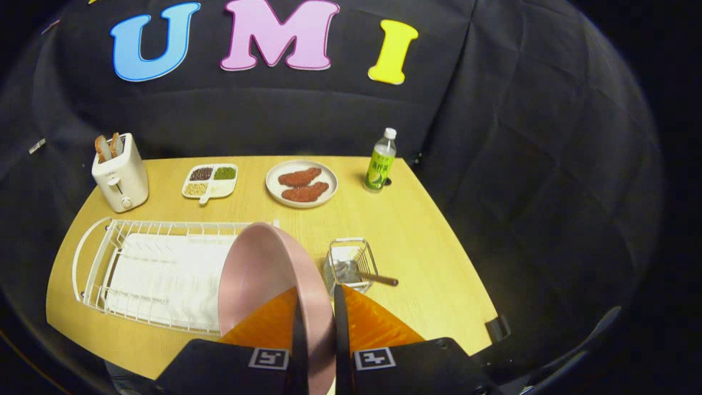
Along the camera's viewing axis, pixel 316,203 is 556 mm out.
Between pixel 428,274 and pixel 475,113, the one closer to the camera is pixel 428,274.
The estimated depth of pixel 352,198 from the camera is 630 mm.
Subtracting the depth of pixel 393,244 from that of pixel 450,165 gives 410 mm.
